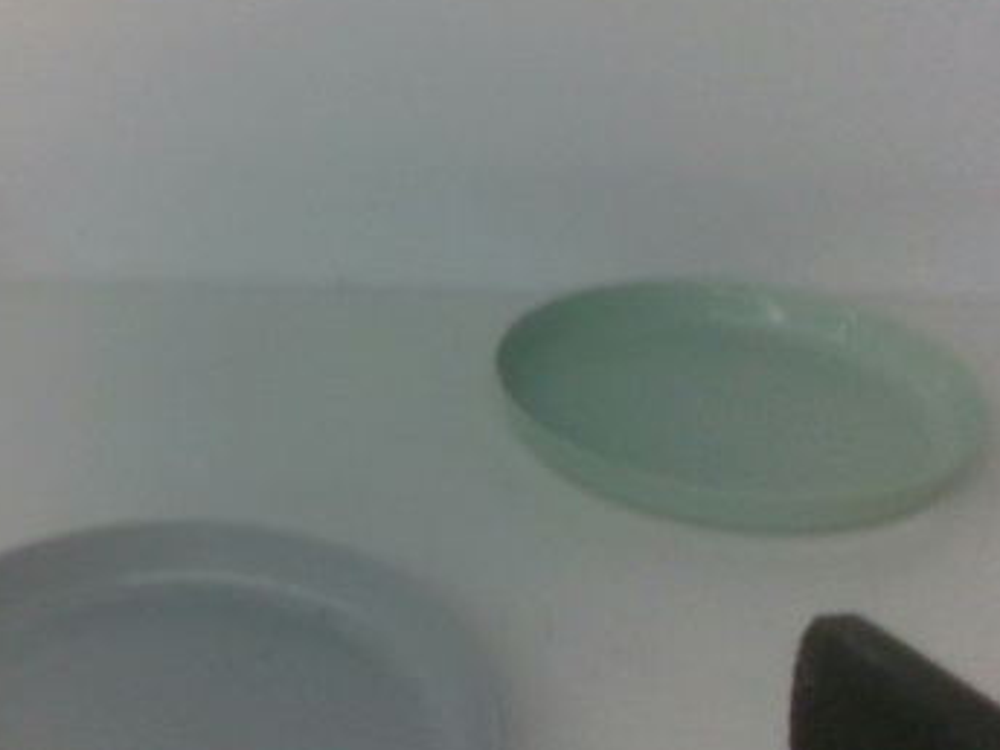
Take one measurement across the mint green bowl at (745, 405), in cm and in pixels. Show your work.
Actual span ≈ 19.4 cm
Edges: (504, 386), (985, 426)
Apparent span = √((985 − 504)² + (426 − 386)²) = 483 px
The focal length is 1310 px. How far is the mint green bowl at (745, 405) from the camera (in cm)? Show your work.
Depth = focal length × actual span ÷ apparent span = 1310 × 19.4 ÷ 483 = 52.6 cm
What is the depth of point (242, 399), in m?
0.567
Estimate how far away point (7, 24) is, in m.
0.607
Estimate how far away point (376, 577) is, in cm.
42.8
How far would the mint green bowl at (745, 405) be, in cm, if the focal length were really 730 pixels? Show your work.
Depth = focal length × actual span ÷ apparent span = 730 × 19.4 ÷ 483 = 29.3 cm
